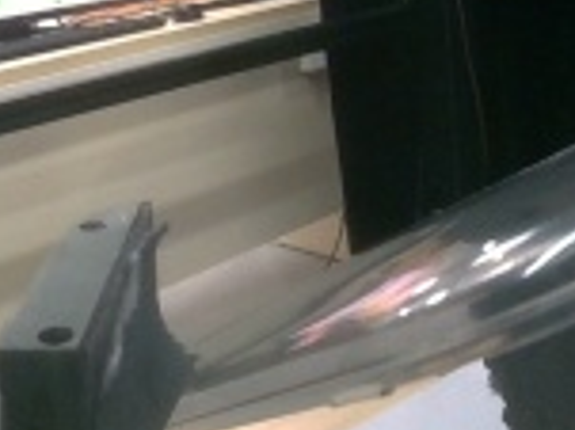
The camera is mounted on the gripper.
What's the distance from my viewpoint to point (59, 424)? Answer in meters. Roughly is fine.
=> Around 0.07 meters
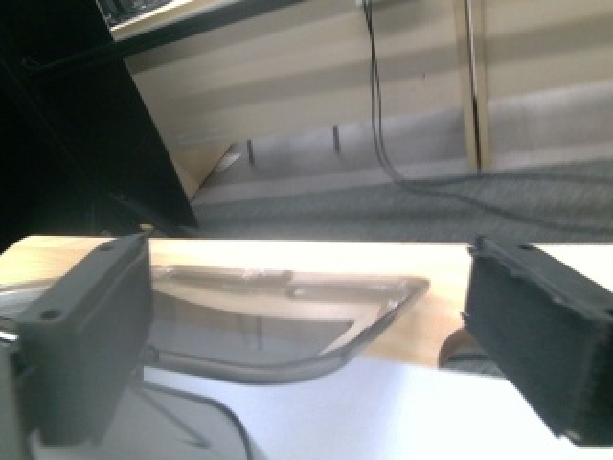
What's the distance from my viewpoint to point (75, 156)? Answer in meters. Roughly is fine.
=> Around 1.29 meters
